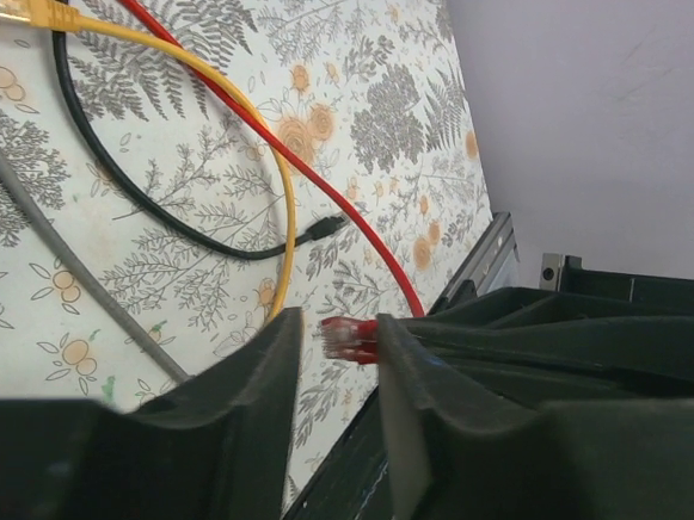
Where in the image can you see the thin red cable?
(331,192)

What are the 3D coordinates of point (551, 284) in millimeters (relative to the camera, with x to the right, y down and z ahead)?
(94, 11, 217)

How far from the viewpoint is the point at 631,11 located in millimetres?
549

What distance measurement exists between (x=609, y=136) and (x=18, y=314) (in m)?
0.68

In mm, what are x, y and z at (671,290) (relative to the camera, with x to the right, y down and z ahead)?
(120, 11, 173)

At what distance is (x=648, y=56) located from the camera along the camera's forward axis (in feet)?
1.85

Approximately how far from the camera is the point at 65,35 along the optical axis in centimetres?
22.7

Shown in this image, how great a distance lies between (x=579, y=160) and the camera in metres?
0.66

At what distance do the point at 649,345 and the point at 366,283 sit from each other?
296 millimetres

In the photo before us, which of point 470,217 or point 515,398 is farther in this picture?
point 470,217

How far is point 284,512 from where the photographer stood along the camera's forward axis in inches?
3.05

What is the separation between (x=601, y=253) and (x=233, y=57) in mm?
626

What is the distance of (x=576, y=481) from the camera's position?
0.03 metres

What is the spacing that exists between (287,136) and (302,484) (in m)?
0.27

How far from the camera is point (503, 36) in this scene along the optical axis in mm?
626

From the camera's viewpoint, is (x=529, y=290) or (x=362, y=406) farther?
(x=362, y=406)

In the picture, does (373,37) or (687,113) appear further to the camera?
(687,113)

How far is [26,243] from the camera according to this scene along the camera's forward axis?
214 mm
